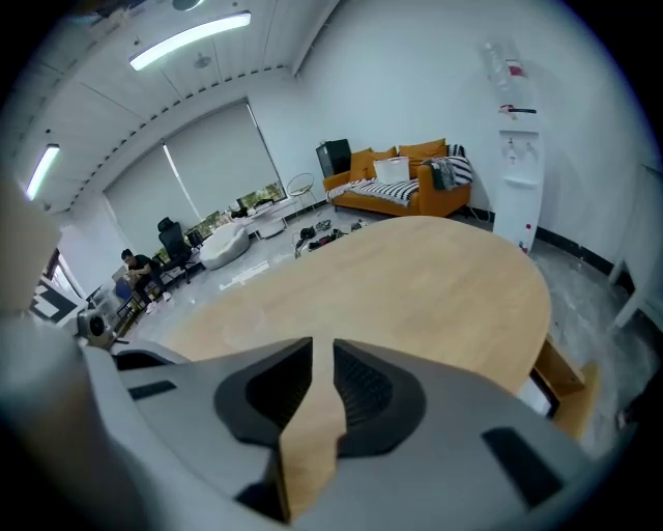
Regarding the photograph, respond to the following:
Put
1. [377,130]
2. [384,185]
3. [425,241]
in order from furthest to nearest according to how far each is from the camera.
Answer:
[377,130] → [384,185] → [425,241]

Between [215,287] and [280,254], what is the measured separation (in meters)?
0.911

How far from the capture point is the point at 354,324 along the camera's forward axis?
226mm

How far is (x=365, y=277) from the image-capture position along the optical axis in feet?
0.990

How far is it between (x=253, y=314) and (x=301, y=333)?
5.55 inches

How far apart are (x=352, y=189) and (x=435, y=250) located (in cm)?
152.8

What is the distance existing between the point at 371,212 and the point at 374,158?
0.658 meters

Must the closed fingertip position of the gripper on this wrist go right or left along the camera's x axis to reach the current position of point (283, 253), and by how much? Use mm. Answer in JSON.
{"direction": "left", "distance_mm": 450}

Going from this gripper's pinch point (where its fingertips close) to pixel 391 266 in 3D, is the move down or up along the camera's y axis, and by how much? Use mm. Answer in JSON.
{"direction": "up", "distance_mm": 52}

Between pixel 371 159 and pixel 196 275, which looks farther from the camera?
pixel 196 275

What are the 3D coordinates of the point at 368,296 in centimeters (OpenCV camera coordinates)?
(7.8, 5.3, 26.2)

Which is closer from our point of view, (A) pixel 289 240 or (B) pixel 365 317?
(B) pixel 365 317

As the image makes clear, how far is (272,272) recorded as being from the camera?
1.448ft

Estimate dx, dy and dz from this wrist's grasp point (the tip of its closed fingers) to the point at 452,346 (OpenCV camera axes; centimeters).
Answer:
(16.3, 4.6, 3.9)

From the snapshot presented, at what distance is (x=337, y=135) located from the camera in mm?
2066

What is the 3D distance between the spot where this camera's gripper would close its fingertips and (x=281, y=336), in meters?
0.169

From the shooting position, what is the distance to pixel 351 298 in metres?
0.270

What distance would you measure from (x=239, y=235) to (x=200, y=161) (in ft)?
5.469

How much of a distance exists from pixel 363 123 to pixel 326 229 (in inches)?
57.46

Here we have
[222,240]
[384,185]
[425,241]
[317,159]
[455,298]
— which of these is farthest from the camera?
[317,159]

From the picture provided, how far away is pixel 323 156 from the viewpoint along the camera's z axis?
211.0cm

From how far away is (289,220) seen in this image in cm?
285.1

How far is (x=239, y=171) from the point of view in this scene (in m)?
2.393

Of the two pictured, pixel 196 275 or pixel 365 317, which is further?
pixel 196 275

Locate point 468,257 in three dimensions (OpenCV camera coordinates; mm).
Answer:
(283, -15, 240)

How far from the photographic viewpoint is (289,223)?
8.809 ft

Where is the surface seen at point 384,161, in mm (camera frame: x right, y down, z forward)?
(519, -878, 1129)
